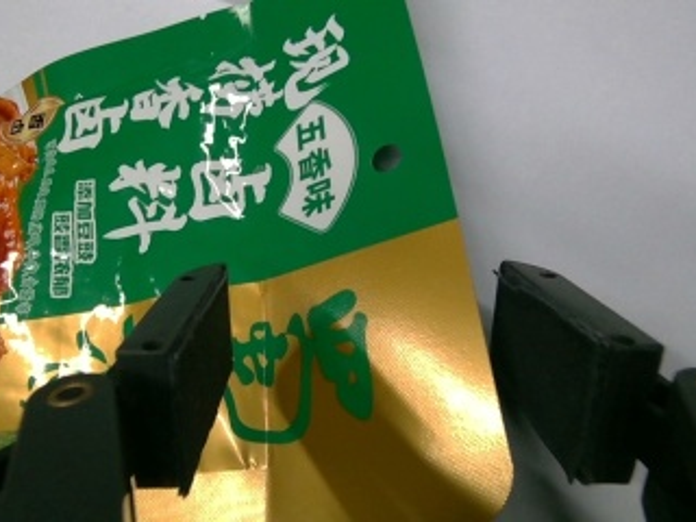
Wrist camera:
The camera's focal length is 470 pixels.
The packet at (x=220, y=164) is how far from the spot at (x=409, y=499) (cm)? Roughly is fine. Spell it out.
Answer: Ten centimetres.
Is the camera more than 9.7 centimetres away from the spot at (x=188, y=25)? Reply YES or NO.
Answer: YES.
the camera and the packet at (x=220, y=164) less than 30 centimetres apart? Reply YES or NO.
Answer: YES.
Is it the spot at (x=453, y=288) or the spot at (x=268, y=185) that's closer to the camera?
Answer: The spot at (x=453, y=288).
How far are the spot at (x=453, y=288) and the spot at (x=359, y=33) from each other (cm)? Roughly is fine. Spell it out.
Answer: Eight centimetres.
How far away from the viewer does the spot at (x=442, y=222) sit (cm)? Roughly is fine. Spell it out.
Answer: Ten centimetres.
